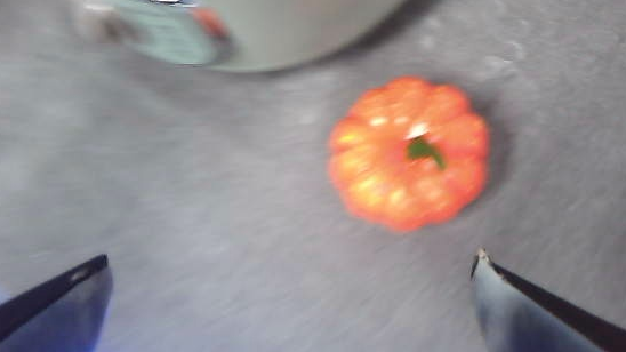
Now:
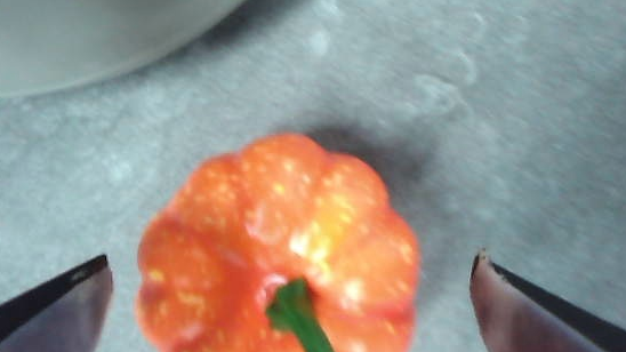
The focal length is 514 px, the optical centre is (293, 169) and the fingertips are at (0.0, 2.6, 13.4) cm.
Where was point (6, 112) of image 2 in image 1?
[242, 90]
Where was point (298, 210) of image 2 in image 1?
[418, 105]
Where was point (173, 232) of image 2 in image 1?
[352, 120]
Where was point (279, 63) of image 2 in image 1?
[402, 54]
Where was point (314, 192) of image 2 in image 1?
[427, 97]
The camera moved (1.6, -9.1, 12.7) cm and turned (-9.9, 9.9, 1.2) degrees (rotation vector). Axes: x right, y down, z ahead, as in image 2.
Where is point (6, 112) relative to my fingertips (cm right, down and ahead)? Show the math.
Same point in image 1: (242, 90)
Lens distortion: small
With the camera's turn undone = (242, 90) rotated by (9.9, -9.9, -1.2) degrees = (142, -7)
Shift in x = 142 - 6 = 136 px
Pixels from centre = 142 - 293 = -151 px
Depth = (focal length · move right - pixels from centre · move ahead) / shift = (514 · 1.6 - (-151) · 12.7) / 136 = (822.4 - (-1917.7)) / 136 = 2740.1 / 136 = 20.1 cm
Right of the camera = (x - centre x) · depth / focal length = (6 - 293) · 20.1 / 514 = -11.2 cm
Down from the camera = (y - centre y) · depth / focal length = (112 - 169) · 20.1 / 514 = -2.2 cm
Offset = (right, down, depth) - fingertips = (-11.2, -2.2, 20.1) - (0.0, 2.6, 13.4) = (-11.2, -4.8, 6.7) cm
Between the fingers? no
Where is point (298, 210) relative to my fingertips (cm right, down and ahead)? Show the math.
Same point in image 1: (418, 105)
Lens distortion: small
With the camera's turn undone = (418, 105) rotated by (9.9, -9.9, -1.2) degrees = (327, 13)
Shift in y = 13 - 210 = -197 px
Pixels from centre = 13 - 169 = -156 px
Depth = (focal length · move down - pixels from centre · move ahead) / shift = (514 · (-9.1) - (-156) · 12.7) / (-197) = (-4677.4 - (-1981.2)) / (-197) = -2696.2 / (-197) = 13.7 cm
Right of the camera = (x - centre x) · depth / focal length = (298 - 293) · 13.7 / 514 = 0.1 cm
Down from the camera = (y - centre y) · depth / focal length = (210 - 169) · 13.7 / 514 = 1.1 cm
Offset = (right, down, depth) - fingertips = (0.1, 1.1, 13.7) - (0.0, 2.6, 13.4) = (0.1, -1.5, 0.3) cm
Between the fingers? maybe
